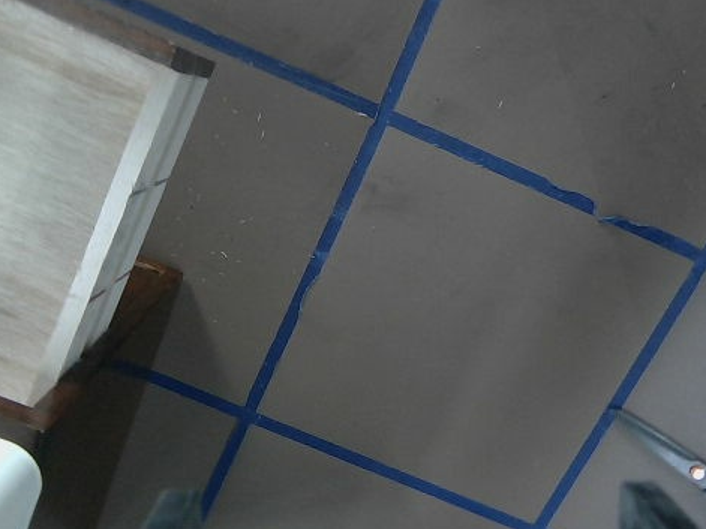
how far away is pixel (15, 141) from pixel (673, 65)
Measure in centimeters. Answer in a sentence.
In the real scene, pixel (673, 65) and pixel (15, 141) are separated by 37.9cm, point to point.

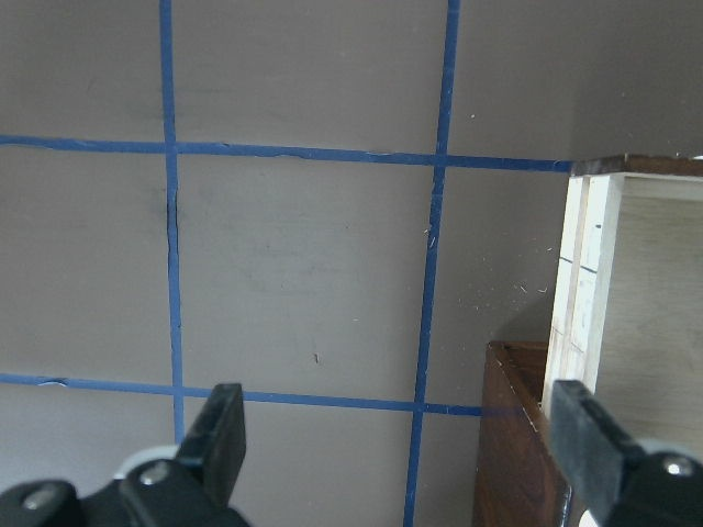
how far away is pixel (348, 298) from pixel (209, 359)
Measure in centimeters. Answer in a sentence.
In the real scene, pixel (209, 359) and pixel (348, 298) are separated by 15.0cm, point to point.

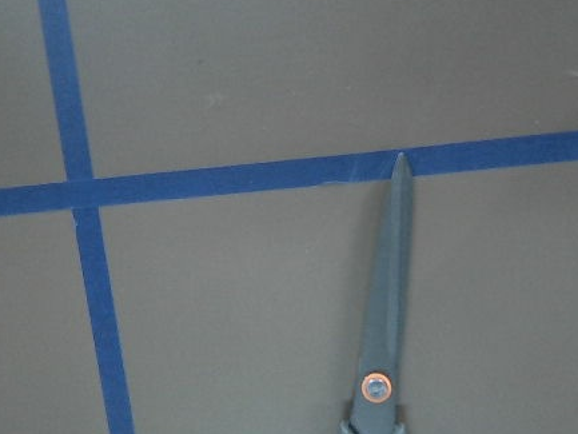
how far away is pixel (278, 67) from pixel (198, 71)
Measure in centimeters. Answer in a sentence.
In the real scene, pixel (198, 71) and pixel (278, 67) are separated by 2.8cm, point to point.

